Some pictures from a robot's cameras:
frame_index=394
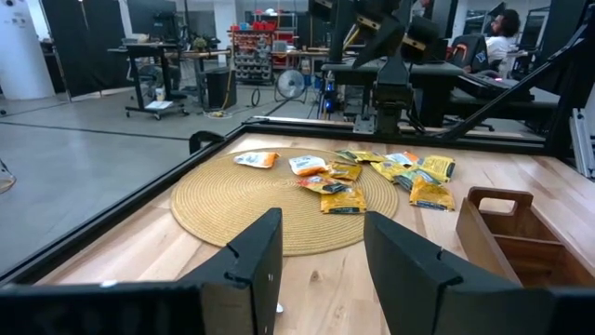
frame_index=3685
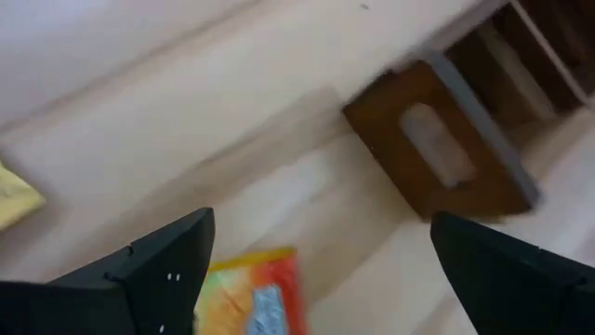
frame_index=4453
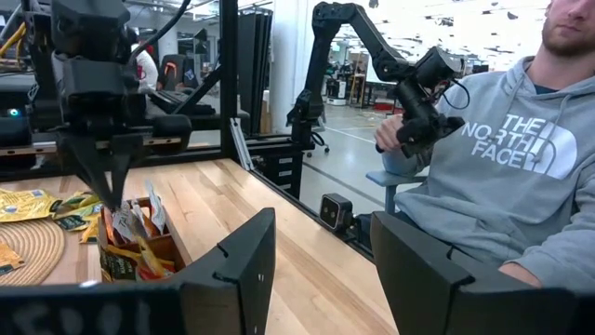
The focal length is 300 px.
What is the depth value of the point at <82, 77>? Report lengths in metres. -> 0.26 m
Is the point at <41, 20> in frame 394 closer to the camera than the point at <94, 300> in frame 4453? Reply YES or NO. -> NO
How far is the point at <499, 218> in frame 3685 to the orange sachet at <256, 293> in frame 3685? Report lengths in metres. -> 0.11 m
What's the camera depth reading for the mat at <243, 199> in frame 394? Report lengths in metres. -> 0.45 m
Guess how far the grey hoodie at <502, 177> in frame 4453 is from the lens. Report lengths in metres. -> 0.56 m
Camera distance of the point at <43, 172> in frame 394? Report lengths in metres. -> 2.09 m
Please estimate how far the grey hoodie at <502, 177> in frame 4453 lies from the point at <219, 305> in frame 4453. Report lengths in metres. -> 0.64 m
